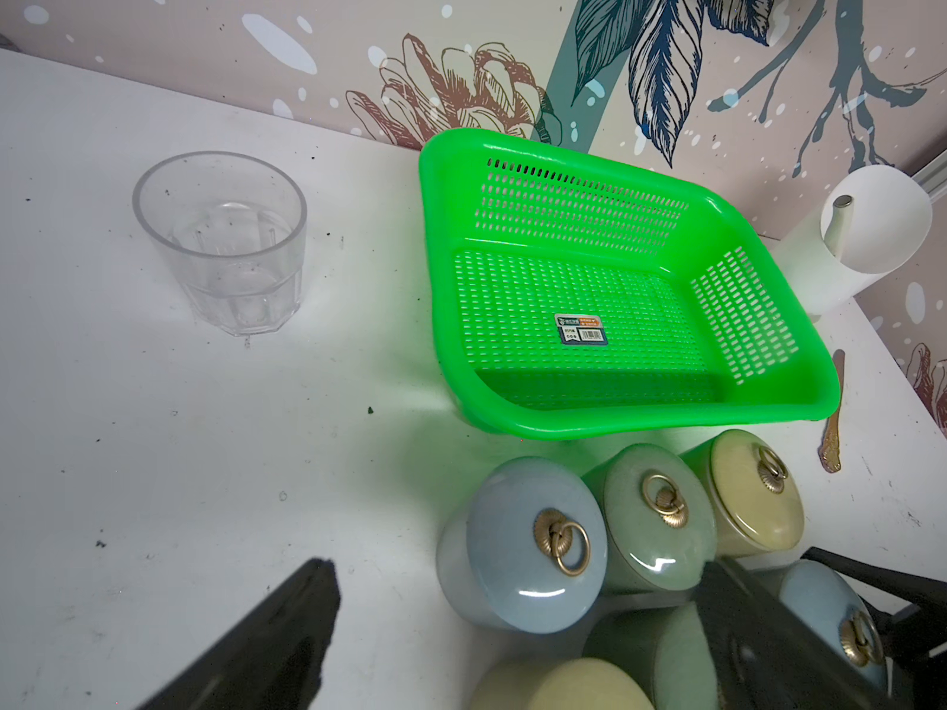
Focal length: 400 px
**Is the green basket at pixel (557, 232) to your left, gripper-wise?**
no

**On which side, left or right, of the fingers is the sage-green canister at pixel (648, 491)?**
right

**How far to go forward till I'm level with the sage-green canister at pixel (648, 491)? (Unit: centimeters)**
11.0 centimeters

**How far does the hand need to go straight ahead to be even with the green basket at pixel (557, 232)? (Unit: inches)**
14.4 inches

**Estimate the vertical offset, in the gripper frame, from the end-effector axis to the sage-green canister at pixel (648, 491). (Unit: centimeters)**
8.8 centimeters down

